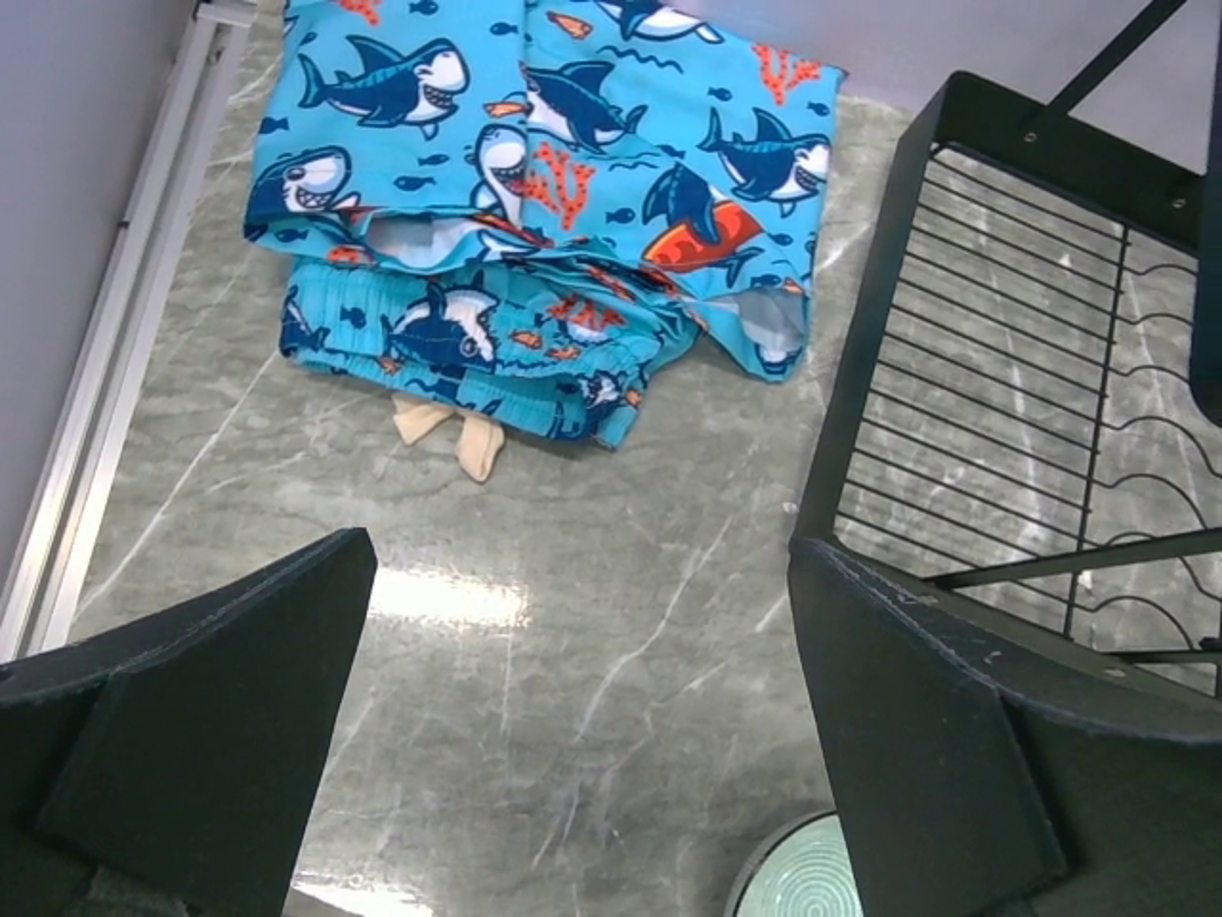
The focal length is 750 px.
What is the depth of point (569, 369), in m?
0.324
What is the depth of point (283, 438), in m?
0.354
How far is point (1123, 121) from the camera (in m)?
0.475
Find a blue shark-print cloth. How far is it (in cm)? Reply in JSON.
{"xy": [516, 195], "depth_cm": 36.5}
